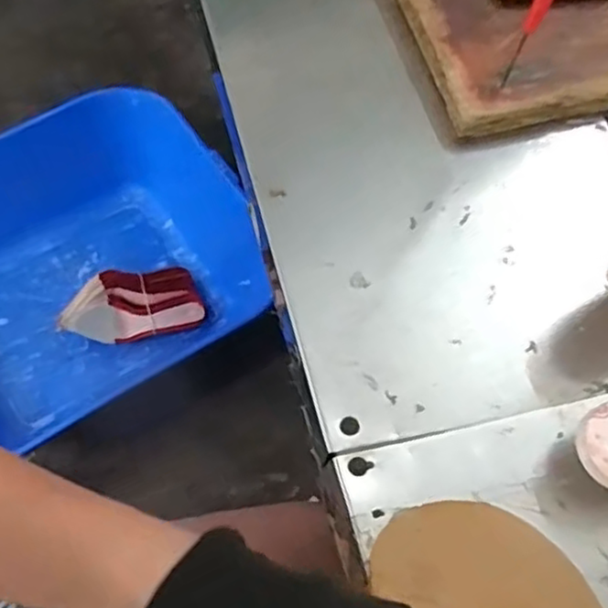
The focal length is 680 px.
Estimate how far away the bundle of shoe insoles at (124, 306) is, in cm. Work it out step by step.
Edges: (59, 315), (207, 310)
True size ≈ 25.2 cm
Size in the image = √((207 − 59)² + (315 − 310)²) = 148 px
Depth = focal length × true size ÷ size in the image = 680 × 25.2 ÷ 148 = 115.8 cm
